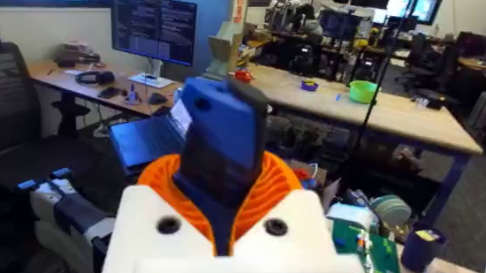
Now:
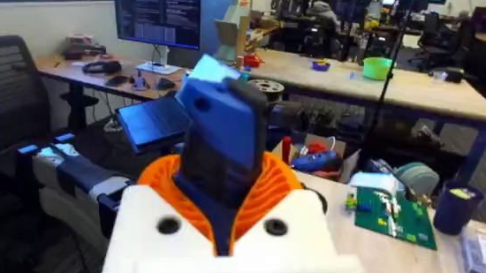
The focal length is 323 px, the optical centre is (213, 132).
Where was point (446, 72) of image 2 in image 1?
[428, 99]
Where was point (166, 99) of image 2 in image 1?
[158, 117]
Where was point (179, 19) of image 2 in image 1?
[174, 36]
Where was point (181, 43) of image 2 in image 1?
[175, 59]
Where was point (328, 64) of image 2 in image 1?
[316, 85]
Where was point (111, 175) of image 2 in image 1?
[105, 216]
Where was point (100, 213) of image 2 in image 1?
[93, 254]
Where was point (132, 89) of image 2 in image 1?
[125, 102]
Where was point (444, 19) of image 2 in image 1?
[430, 41]
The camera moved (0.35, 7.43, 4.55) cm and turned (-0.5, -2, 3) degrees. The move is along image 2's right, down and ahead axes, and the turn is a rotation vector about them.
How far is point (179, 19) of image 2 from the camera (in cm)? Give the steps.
Match in image 1: (174, 36)
Lens distortion: small
With the camera's turn undone = (174, 36) rotated by (0.5, 2, -3) degrees = (180, 35)
Parallax in y = 35 - 19 = 16 px
Pixels from centre = 35 - 132 = -97 px
Depth = (focal length * move down - pixels from centre * move ahead) / parallax = (323 * 7.43 - (-97) * 4.55) / 16 = (2399.89 - (-441.35)) / 16 = 2841.24 / 16 = 177.6 cm
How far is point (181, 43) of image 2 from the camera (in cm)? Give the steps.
Match in image 1: (175, 59)
Lens distortion: small
With the camera's turn undone = (175, 59) rotated by (0.5, 2, -3) degrees = (182, 58)
Parallax in y = 58 - 43 = 15 px
Pixels from centre = 58 - 132 = -74 px
Depth = (focal length * move down - pixels from centre * move ahead) / parallax = (323 * 7.43 - (-74) * 4.55) / 15 = (2399.89 - (-336.7)) / 15 = 2736.59 / 15 = 182.4 cm
